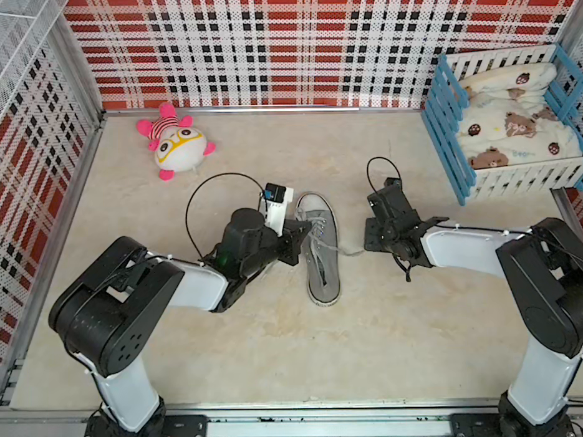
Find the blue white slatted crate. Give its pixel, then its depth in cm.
(502, 122), 105.8 cm
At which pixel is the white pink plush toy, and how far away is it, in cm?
(178, 144), 106.5 cm
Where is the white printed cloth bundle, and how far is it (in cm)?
(504, 119), 106.4 cm
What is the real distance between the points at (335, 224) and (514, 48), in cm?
61.8
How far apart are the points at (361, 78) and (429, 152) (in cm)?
26.7
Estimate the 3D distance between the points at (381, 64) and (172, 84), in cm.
56.6
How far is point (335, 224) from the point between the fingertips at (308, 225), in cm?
9.0
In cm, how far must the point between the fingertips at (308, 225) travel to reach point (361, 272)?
15.3
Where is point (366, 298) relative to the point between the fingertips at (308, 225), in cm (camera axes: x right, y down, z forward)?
11.5, 14.4, -1.2
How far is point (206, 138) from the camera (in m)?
1.124
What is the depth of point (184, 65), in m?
1.194
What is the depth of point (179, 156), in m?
1.065
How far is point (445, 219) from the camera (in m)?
0.724
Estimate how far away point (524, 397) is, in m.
0.629
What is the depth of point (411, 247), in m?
0.721
